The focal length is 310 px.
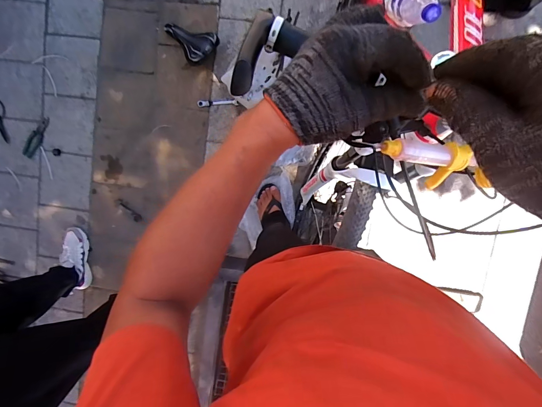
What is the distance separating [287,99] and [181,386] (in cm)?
24.6

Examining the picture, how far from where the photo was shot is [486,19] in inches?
49.40

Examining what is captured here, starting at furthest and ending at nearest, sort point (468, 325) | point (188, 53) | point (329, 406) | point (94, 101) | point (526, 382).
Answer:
point (94, 101) → point (188, 53) → point (468, 325) → point (526, 382) → point (329, 406)

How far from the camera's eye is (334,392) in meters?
0.203

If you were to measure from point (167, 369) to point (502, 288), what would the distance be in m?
1.520

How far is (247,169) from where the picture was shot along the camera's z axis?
0.298 m

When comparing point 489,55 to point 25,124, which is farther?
point 25,124

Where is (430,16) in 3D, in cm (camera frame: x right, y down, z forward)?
(29.8, -35.4, 61.5)

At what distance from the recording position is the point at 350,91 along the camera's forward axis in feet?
0.871

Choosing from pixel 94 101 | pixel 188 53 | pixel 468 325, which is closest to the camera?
pixel 468 325

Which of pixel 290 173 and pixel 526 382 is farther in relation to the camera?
pixel 290 173

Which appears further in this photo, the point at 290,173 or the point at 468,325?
the point at 290,173

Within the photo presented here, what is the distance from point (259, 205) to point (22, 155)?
1.112 meters

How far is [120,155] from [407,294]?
1.297m

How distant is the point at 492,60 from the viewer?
0.204 meters

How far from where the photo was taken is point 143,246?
0.298m

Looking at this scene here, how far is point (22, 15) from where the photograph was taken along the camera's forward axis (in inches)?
49.10

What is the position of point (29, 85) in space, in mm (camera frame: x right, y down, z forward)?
(-1090, -533, 1301)

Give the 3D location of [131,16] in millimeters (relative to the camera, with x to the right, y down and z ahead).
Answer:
(-585, -783, 1243)

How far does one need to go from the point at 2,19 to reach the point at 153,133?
83.4cm

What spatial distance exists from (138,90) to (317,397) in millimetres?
1376

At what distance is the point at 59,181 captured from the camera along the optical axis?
53.39 inches

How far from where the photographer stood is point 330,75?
0.252 m
